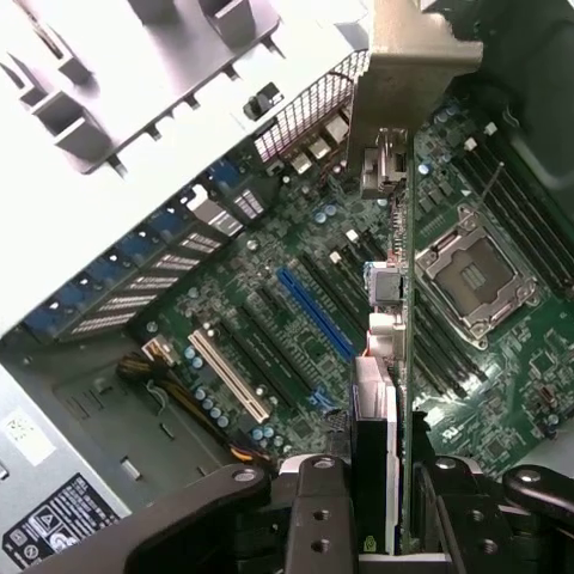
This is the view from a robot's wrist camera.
If the CPU socket is the target, which direction of camera turn would correct the aim, left or right?
right
Which side edge, left or right, would the CPU socket leave the frame through if it took the shortest horizontal path out?
right
